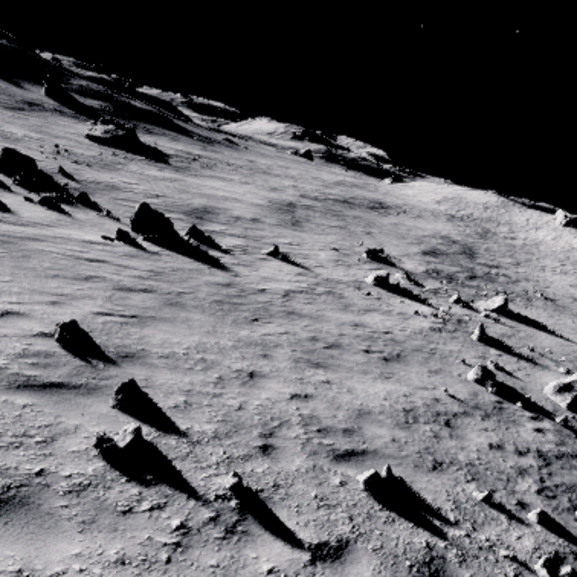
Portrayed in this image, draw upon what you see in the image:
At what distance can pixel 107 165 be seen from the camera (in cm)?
4140

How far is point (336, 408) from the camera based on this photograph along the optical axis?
339 inches

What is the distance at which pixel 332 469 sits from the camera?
20.8ft

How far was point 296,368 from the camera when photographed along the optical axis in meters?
10.2

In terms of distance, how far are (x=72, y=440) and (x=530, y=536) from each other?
233 inches

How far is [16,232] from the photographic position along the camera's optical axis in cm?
1592

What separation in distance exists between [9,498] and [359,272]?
75.2 ft

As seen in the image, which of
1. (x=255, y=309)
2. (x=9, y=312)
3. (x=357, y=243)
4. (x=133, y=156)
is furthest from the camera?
(x=133, y=156)

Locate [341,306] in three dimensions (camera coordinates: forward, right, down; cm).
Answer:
(1805, 200, 71)

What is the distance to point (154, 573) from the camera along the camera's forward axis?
3786mm

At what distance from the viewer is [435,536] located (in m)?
5.34

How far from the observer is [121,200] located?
29.1 metres

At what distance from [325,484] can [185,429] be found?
196 cm

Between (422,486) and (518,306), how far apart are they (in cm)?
2484

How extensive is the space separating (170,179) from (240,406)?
3850 centimetres

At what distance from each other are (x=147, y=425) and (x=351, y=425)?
3.47 m

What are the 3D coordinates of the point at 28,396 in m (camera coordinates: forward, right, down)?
(6.15, -3.08, 1.33)

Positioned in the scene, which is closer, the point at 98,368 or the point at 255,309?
the point at 98,368

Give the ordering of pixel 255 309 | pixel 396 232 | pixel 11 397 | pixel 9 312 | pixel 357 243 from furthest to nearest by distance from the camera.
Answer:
pixel 396 232 > pixel 357 243 > pixel 255 309 > pixel 9 312 > pixel 11 397

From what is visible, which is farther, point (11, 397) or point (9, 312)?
point (9, 312)

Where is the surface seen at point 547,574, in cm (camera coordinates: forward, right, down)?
(503, 306, 338)

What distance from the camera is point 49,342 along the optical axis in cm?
798

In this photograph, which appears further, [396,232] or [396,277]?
[396,232]
